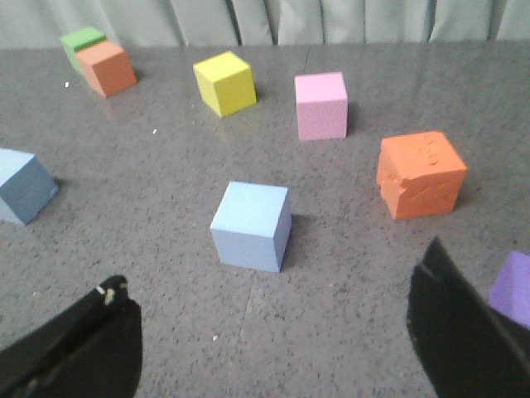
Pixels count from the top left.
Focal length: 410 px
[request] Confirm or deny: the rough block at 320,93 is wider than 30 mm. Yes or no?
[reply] Yes
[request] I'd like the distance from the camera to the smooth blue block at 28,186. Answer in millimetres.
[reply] 469 mm
